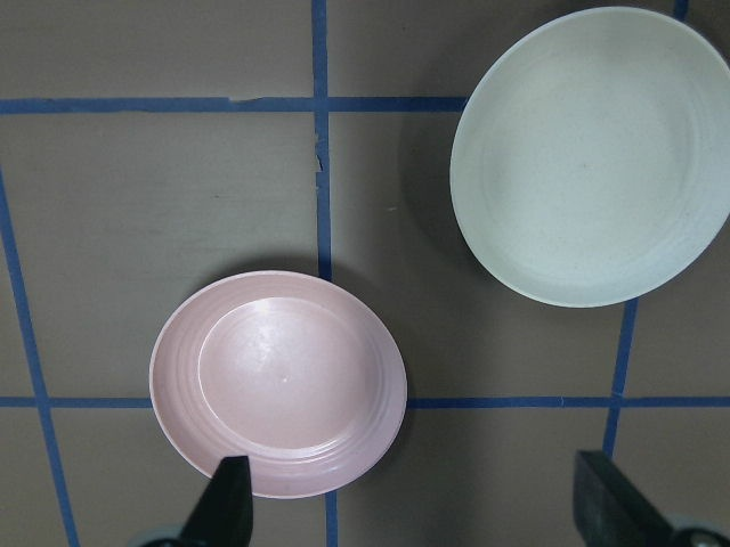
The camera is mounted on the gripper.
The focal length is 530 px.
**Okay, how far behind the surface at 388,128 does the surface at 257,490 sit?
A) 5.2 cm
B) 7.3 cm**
B

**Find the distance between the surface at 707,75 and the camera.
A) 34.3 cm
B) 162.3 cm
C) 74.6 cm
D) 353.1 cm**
A

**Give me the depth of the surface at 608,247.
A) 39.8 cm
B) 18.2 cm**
A

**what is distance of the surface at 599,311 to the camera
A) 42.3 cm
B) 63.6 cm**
A

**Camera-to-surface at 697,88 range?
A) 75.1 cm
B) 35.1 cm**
B

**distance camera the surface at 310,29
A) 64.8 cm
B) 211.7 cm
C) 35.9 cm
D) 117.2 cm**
C

